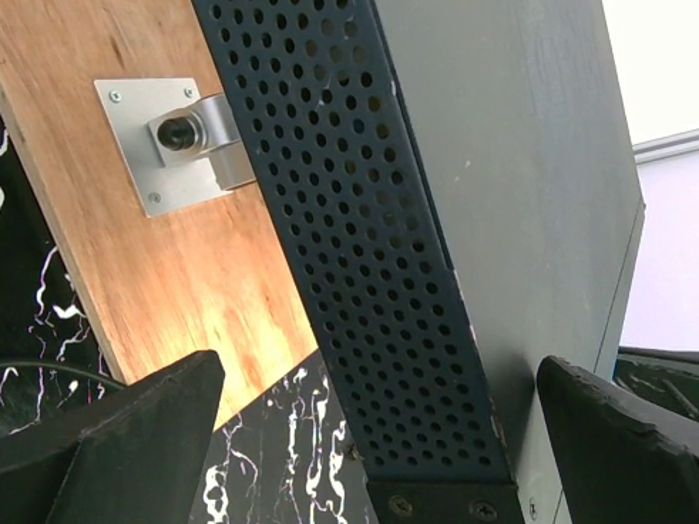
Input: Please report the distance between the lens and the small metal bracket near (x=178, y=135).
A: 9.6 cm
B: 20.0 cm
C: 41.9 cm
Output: C: 41.9 cm
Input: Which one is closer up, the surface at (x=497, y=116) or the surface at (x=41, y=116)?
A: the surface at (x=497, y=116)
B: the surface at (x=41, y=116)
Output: A: the surface at (x=497, y=116)
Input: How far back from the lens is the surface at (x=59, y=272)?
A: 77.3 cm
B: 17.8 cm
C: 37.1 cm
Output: C: 37.1 cm
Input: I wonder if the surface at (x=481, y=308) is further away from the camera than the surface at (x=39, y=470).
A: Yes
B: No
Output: A: Yes
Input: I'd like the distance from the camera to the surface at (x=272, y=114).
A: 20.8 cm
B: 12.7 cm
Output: B: 12.7 cm
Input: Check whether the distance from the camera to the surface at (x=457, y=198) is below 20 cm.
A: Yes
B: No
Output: A: Yes
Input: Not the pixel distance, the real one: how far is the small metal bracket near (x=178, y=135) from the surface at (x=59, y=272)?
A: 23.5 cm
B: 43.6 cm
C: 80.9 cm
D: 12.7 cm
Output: D: 12.7 cm
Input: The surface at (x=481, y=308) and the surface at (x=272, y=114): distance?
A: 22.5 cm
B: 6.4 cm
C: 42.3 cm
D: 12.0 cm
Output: B: 6.4 cm
